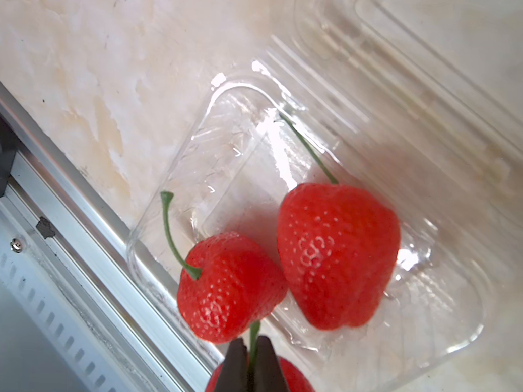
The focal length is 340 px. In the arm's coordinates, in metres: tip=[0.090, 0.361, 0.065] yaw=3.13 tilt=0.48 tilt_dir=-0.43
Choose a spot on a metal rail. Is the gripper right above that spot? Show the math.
Metal rail: at (73, 197)
Spot straight below the gripper: (288, 286)
Error right in the image ≈ -0.134 m
Error up in the image ≈ 0.006 m
Image right, in the arm's axes = (cos(yaw), sin(yaw)) = (cos(3.13), sin(3.13)) = (-1.000, 0.012)
Image up, in the arm's axes = (-sin(yaw), cos(yaw)) = (-0.012, -1.000)
Move = error right * image right + error up * image up = -0.134 * (-1.000, 0.012) + 0.006 * (-0.012, -1.000) = (0.134, -0.008) m
Target = tip + move = (0.090, 0.361) + (0.134, -0.008) = (0.224, 0.353) m
Distance to move = sqrt(0.134^2 + (-0.008)^2) = 0.134 m
Lined up (within 0.02 m)? 0.134 >= 0.02, so no
